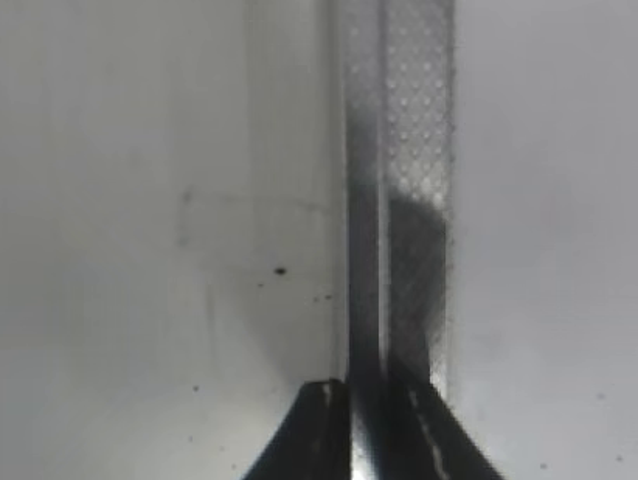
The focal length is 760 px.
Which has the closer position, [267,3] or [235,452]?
[267,3]

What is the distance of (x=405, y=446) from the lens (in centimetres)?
9.9

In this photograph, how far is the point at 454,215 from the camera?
115mm

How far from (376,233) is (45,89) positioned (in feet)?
0.17

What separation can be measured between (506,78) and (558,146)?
0.01 m

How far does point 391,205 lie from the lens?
11.4cm

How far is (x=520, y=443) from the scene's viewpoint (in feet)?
0.40

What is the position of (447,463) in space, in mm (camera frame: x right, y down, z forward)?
(15, 27, 91)

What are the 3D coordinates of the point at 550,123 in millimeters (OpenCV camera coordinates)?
(35, -18, 114)

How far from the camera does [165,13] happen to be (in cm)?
10.8

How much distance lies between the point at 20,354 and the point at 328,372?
48 millimetres

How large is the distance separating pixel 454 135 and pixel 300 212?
2.6cm

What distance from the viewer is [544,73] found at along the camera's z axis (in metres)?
0.11

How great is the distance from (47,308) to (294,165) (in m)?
0.04

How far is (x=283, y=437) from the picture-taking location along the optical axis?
0.10m

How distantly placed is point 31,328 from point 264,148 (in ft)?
0.15

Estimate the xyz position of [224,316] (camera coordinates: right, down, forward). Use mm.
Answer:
(-15, 12, 121)

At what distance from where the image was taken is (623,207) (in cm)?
11.7

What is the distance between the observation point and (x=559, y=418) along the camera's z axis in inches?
4.77
